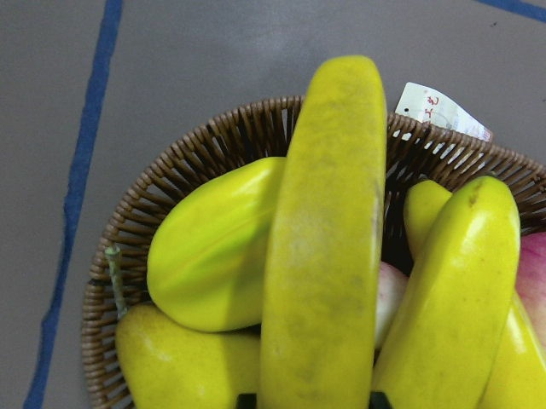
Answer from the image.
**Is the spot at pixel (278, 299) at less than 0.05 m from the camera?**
nope

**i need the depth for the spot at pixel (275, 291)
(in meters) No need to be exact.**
approx. 0.12 m

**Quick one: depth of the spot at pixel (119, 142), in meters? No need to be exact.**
approx. 0.23 m

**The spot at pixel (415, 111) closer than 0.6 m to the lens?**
yep

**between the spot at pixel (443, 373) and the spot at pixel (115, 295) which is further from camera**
the spot at pixel (115, 295)

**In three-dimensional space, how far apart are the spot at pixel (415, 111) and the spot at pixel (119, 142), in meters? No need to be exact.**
approx. 0.18 m

